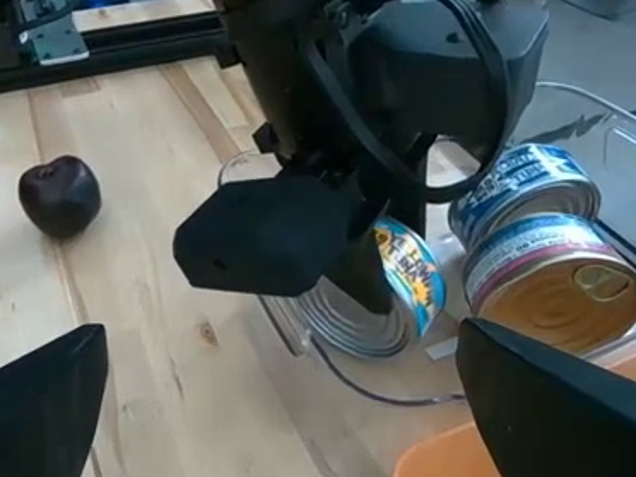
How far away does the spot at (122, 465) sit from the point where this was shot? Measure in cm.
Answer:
Around 27.3 cm.
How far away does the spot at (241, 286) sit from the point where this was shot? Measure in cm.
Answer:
Around 20.0 cm.
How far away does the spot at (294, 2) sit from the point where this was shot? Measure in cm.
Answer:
Around 20.2 cm.
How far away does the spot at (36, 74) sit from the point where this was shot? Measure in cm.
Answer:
Around 54.4 cm.
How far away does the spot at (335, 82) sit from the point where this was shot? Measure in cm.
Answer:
Around 21.7 cm.
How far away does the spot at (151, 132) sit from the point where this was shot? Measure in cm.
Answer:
Around 50.2 cm.
